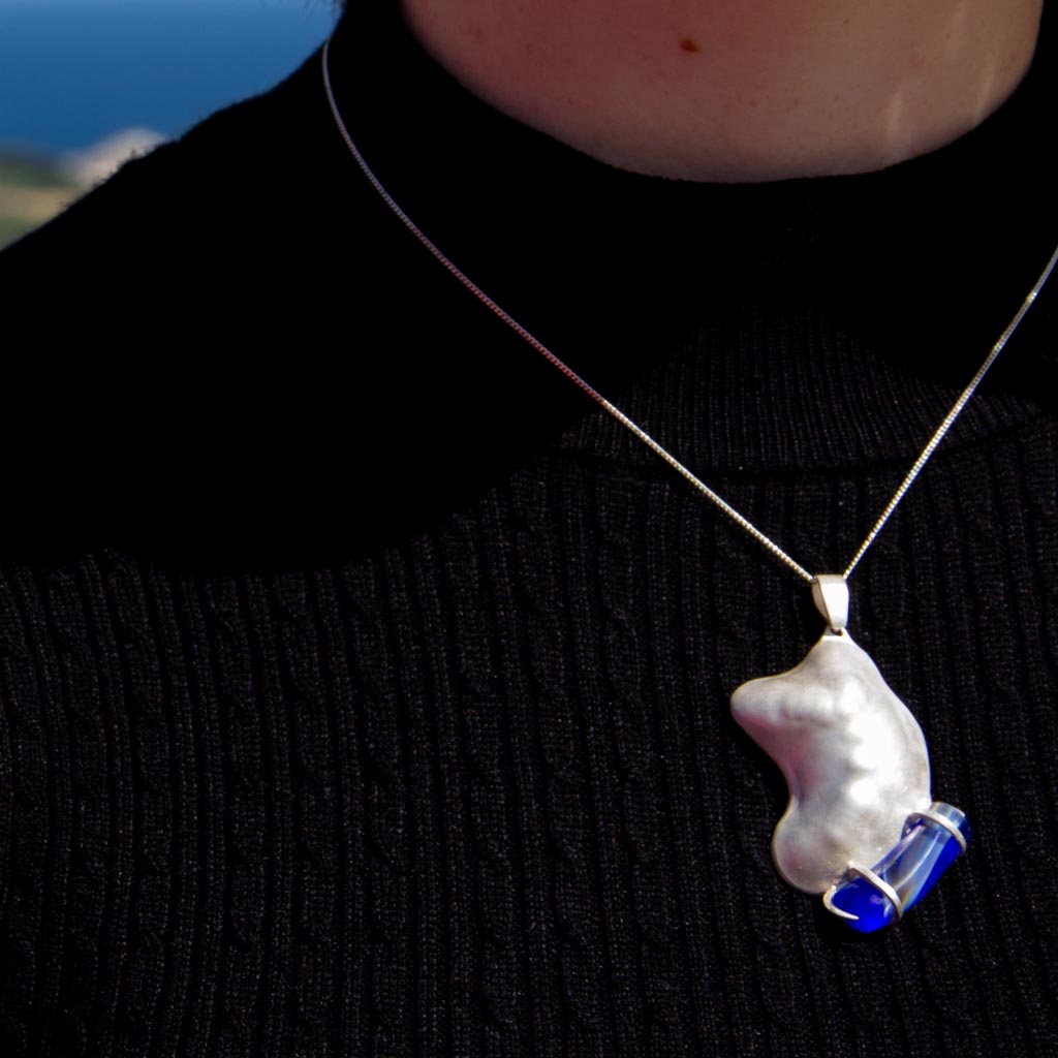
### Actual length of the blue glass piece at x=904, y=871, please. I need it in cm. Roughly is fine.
approximately 3 cm

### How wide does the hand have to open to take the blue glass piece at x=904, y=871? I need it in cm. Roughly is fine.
approximately 1 cm

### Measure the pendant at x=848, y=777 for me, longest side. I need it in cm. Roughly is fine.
approximately 6 cm

